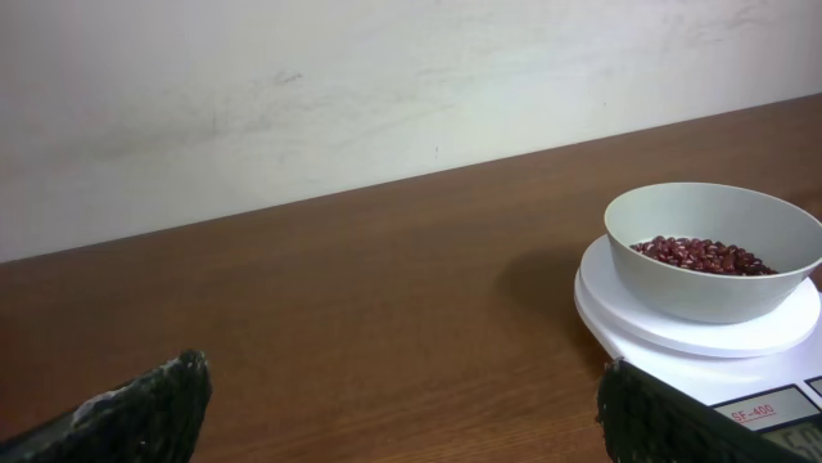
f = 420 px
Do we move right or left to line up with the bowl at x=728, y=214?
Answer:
right
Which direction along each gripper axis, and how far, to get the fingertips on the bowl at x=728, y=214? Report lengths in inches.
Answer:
right: 9.3, down: 2.0 and forward: 8.3
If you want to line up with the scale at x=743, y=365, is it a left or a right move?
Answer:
right
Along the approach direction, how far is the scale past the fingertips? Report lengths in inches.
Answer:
4.6
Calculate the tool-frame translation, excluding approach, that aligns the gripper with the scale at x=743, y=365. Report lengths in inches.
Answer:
right: 7.9 and down: 4.3
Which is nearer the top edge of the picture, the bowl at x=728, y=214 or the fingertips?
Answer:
the bowl at x=728, y=214
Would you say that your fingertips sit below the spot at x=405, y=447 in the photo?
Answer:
no
